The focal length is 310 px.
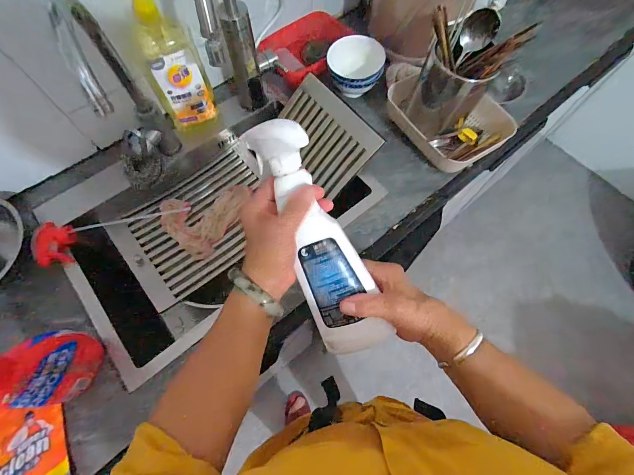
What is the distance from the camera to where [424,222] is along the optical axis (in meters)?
0.623

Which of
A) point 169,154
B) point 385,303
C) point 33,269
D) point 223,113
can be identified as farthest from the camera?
point 223,113

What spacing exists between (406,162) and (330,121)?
7.15 inches

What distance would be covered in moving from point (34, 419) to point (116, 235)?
1.088ft

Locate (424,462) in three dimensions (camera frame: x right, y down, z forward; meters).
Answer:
(0.086, 0.180, 0.247)

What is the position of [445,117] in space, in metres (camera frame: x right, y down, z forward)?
(0.253, -0.235, 0.604)

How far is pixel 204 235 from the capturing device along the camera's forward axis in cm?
65.2

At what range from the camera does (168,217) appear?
0.655m

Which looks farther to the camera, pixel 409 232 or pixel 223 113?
pixel 223 113

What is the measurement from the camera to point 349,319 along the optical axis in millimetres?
340

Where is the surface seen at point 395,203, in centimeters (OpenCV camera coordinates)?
(15.8, -6.7, 62.0)

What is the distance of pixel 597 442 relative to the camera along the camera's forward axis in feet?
0.908

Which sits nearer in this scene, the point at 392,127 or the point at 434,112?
the point at 434,112

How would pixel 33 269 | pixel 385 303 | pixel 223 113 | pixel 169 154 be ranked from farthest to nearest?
pixel 223 113, pixel 169 154, pixel 33 269, pixel 385 303

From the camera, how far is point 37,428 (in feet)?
1.455

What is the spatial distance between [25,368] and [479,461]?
20.04 inches

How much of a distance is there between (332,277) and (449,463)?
183 millimetres

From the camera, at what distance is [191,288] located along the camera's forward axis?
63.6 cm

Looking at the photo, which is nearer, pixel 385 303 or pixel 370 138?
pixel 385 303

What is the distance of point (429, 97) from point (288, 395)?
1.127 meters

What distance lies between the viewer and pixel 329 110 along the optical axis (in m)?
0.650

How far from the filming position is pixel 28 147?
0.583m

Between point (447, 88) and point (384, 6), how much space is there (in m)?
0.241
